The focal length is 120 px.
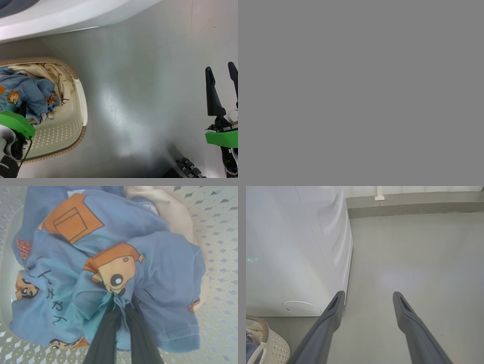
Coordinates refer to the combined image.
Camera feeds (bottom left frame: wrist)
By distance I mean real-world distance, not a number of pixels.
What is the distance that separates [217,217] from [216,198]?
21mm

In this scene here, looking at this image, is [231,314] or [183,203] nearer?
[183,203]

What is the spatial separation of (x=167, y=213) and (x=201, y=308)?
0.124m

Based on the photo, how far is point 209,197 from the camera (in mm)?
84

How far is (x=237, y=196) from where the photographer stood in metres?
0.076

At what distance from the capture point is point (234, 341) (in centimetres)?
11.3

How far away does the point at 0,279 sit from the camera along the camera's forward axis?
0.130 meters

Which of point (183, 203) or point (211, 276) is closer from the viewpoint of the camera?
point (183, 203)

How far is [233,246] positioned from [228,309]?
0.066 m

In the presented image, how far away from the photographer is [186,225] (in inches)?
3.86

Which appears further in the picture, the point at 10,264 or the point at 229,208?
the point at 10,264

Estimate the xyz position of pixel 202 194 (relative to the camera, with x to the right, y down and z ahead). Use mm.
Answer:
(62, -60, 84)

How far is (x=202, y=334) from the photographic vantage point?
0.460 ft

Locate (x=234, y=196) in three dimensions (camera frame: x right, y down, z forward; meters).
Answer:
(0.082, -0.056, 0.077)

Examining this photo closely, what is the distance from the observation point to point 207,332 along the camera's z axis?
137 mm

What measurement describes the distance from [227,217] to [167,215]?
0.053 meters

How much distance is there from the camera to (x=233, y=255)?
113 mm

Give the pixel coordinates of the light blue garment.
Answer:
(166,260)
